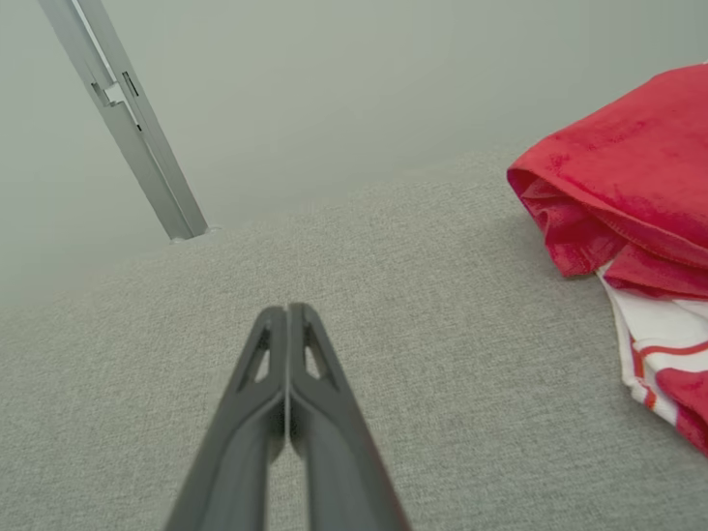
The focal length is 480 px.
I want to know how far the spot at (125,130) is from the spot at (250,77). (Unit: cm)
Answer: About 20.5 cm.
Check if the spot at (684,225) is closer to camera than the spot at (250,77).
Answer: Yes.
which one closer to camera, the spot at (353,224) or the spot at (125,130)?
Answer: The spot at (353,224).
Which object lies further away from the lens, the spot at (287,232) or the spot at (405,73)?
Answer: The spot at (405,73).
